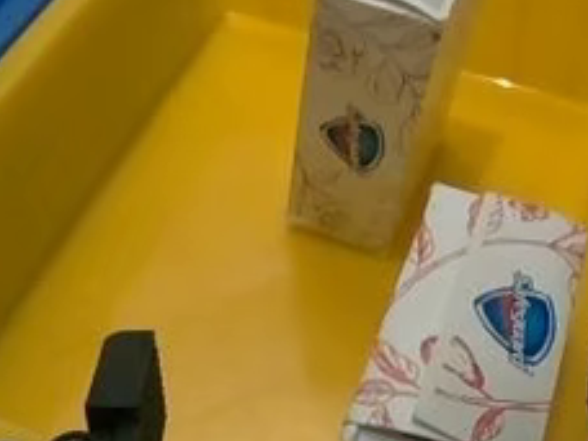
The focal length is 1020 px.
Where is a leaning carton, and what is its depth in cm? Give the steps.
Location: (470, 357)
Edges: (374, 348), (554, 406)
Apparent size = √((554 − 374)² + (406 − 348)²) = 189 px
Actual size ≈ 3.3 cm
Distance from the camera = focal length × actual size / apparent size = 1020 × 3.3 / 189 = 17.8 cm
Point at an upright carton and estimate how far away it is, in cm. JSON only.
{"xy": [382, 63], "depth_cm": 26.6}
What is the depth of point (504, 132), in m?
0.364
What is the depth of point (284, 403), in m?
0.295
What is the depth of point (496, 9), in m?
0.357
